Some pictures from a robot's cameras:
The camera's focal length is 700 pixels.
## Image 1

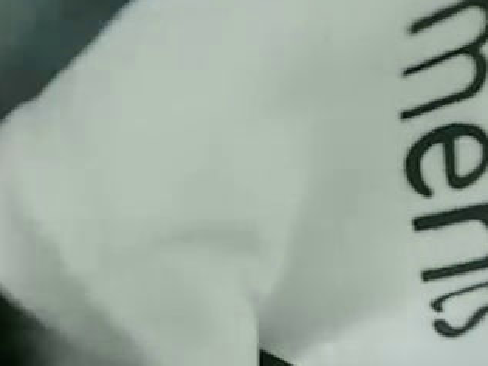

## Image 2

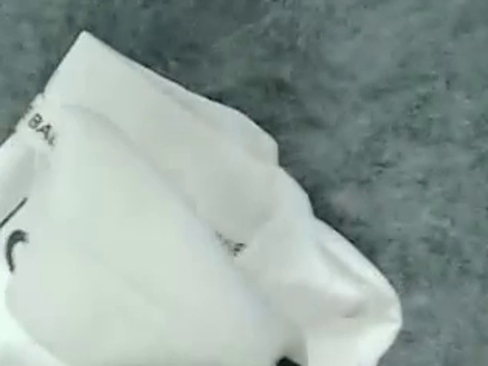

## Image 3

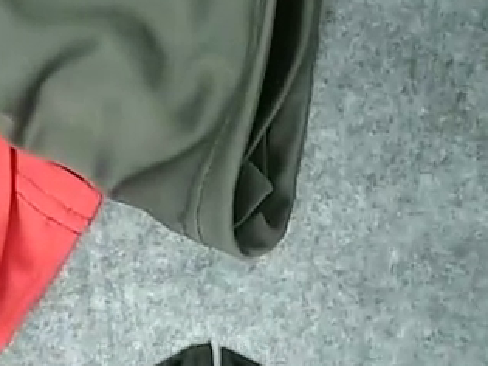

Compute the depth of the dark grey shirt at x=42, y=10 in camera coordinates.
That's 230 millimetres.
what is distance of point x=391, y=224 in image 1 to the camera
It's about 138 millimetres away.
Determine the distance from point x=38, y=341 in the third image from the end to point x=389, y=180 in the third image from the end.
Just about 72 millimetres.
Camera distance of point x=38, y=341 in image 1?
Approximately 124 millimetres.
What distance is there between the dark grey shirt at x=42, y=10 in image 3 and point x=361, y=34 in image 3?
About 105 millimetres apart.
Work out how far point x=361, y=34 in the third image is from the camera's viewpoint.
I'd say 242 millimetres.
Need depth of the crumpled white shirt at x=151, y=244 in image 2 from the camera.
It's about 114 millimetres away.
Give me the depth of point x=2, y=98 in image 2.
Around 183 millimetres.
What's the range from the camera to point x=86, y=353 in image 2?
120 millimetres or so.
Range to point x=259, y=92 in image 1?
Estimated at 121 millimetres.
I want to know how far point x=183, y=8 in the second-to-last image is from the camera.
It's roughly 180 millimetres from the lens.
